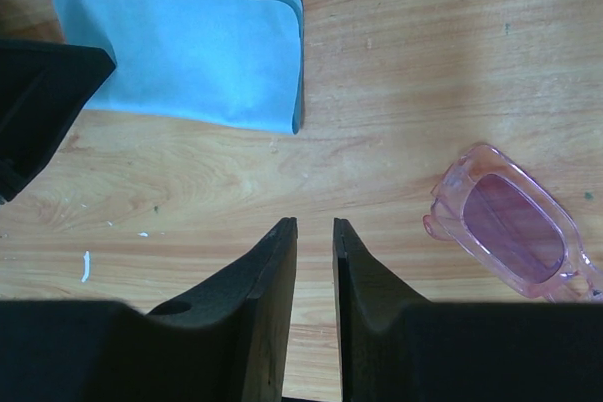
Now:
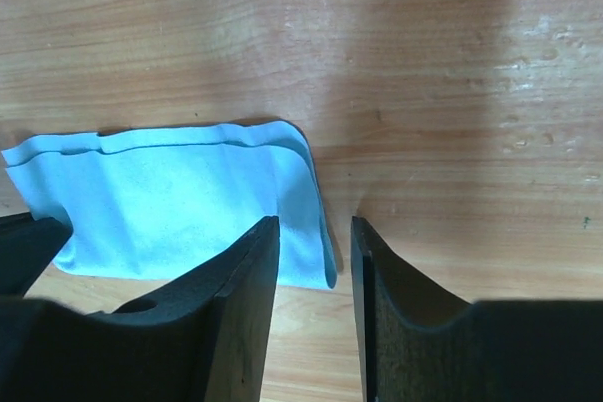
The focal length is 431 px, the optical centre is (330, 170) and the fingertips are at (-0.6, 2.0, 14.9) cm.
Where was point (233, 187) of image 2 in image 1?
[237, 36]
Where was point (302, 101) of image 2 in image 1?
out of view
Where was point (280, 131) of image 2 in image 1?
out of view
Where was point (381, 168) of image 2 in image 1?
[353, 5]
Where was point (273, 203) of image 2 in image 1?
[267, 53]
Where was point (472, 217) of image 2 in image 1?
[424, 40]
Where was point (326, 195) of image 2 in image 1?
[311, 39]
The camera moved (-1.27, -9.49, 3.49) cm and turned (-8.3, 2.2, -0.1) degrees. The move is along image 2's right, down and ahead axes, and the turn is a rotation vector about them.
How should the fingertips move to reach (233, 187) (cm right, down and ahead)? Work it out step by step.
In image 1: (237, 36)
Lens distortion: small
With the camera's turn undone = (237, 36) rotated by (8.3, -2.2, 0.1) degrees = (214, -38)
Shift in y = -38 - 187 = -225 px
Pixels from centre = -38 - 170 = -208 px
Depth = (focal length × move down - pixels from centre × move ahead) / shift = (431 × (-9.49) - (-208) × 3.49) / (-225) = (-4090.19 - (-725.92)) / (-225) = -3364.27 / (-225) = 15.0 cm
Right of the camera = (x - centre x) × depth / focal length = (233 - 330) × 15.0 / 431 = -3.4 cm
Down from the camera = (y - centre y) × depth / focal length = (187 - 170) × 15.0 / 431 = 0.6 cm
From the fingertips = (right, down, depth) - fingertips = (-3.4, 0.6, 15.0) - (-0.6, 2.0, 14.9) = (-2.8, -1.4, 0.1) cm
Between the fingers? maybe
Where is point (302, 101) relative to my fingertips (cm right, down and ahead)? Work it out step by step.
In image 1: out of view, so can't triangulate
Depth ≈ 13.0 cm
Right of the camera = (x - centre x) × depth / focal length = (302 - 330) × 13.0 / 431 = -0.8 cm
Down from the camera = (y - centre y) × depth / focal length = (101 - 170) × 13.0 / 431 = -2.1 cm
From the fingertips = (right, down, depth) - fingertips = (-0.8, -2.1, 13.0) - (-0.6, 2.0, 14.9) = (-0.2, -4.1, -1.9) cm
Between the fingers? no
